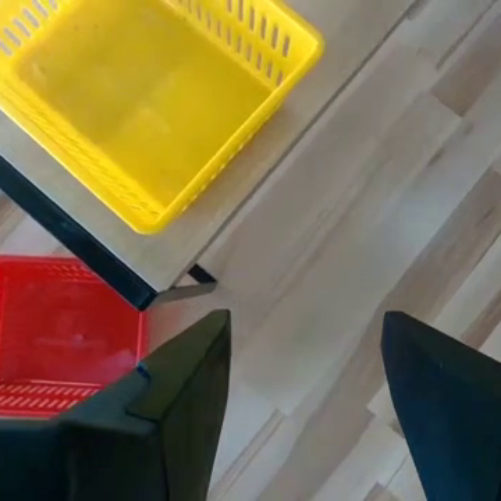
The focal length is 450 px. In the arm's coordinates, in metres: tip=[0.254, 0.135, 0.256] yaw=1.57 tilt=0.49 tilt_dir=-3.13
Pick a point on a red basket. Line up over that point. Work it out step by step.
Red basket: at (34, 336)
Going straight down, the gripper lands at: (289, 322)
Offset right in the image ~ -0.215 m
Offset up in the image ~ -0.011 m
Image right, in the arm's axes = (cos(yaw), sin(yaw)) = (cos(1.57), sin(1.57)) = (0.001, 1.000)
Image up, in the arm's axes = (-sin(yaw), cos(yaw)) = (-1.000, 0.001)
Move = offset right * image right + offset up * image up = -0.215 * (0.001, 1.000) + (-0.011) * (-1.000, 0.001) = (0.011, -0.215) m
New position = tip + move = (0.254, 0.135) + (0.011, -0.215) = (0.265, -0.080) m
Distance to move = sqrt(0.011**2 + (-0.215)**2) = 0.215 m
Already lined up (within 0.02 m)? 0.215 >= 0.02, so no
